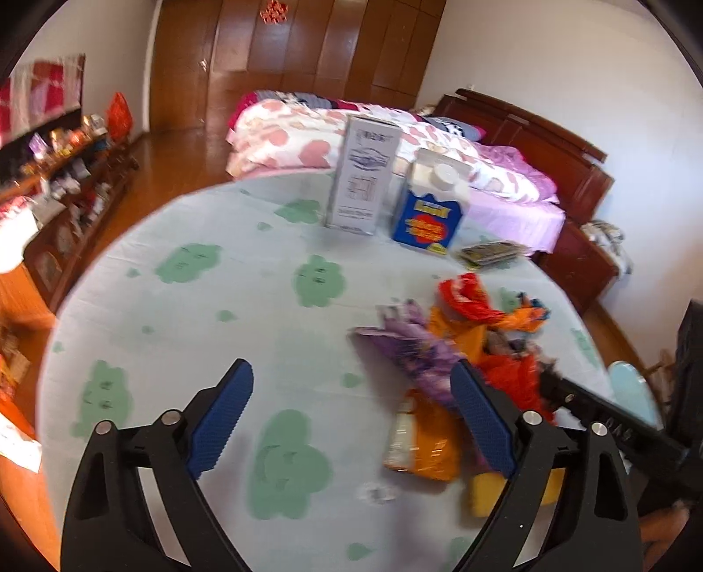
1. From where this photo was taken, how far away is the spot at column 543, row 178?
about 1398 millimeters
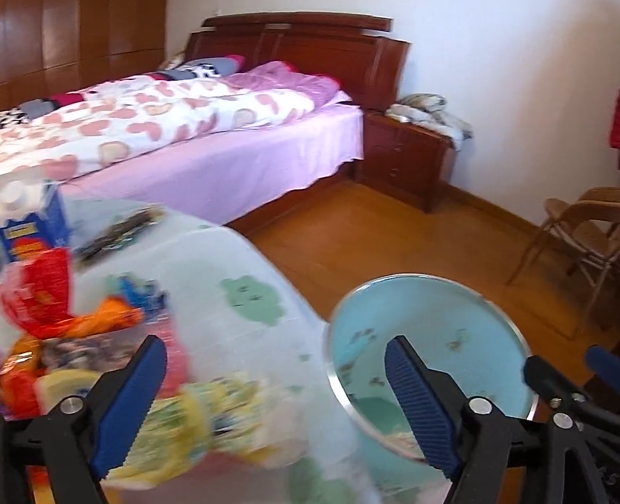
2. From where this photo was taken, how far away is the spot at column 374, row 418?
about 425 millimeters
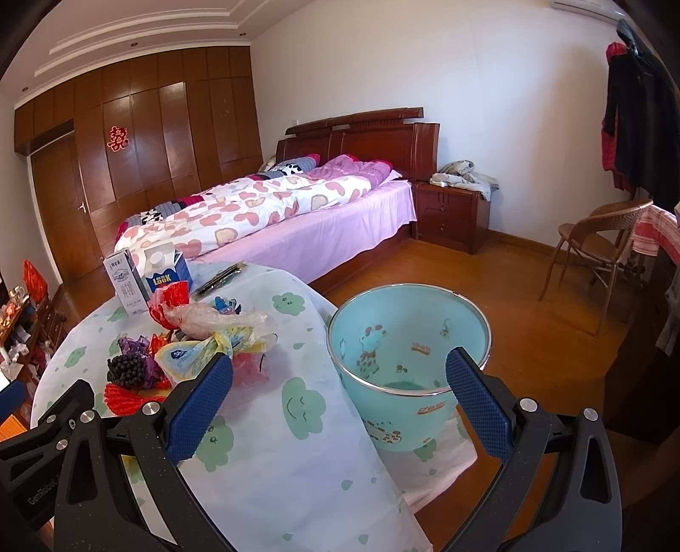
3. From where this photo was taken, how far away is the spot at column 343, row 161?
about 2019 millimeters
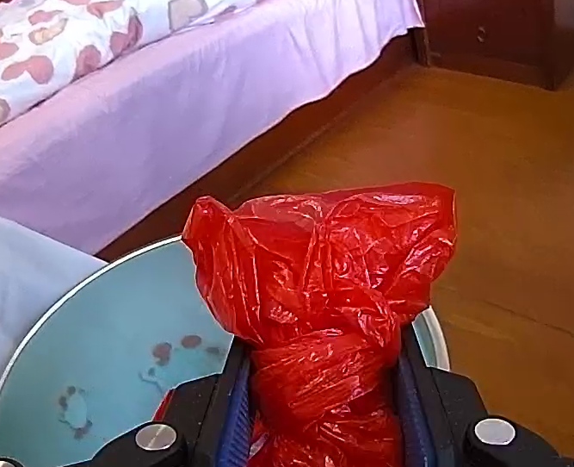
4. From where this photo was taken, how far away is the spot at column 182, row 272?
about 320 millimeters
